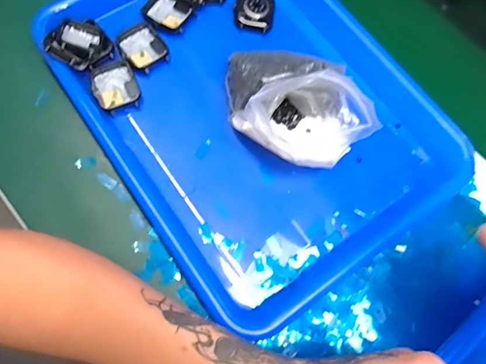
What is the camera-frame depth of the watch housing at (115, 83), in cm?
35.9
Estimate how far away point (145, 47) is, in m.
0.367
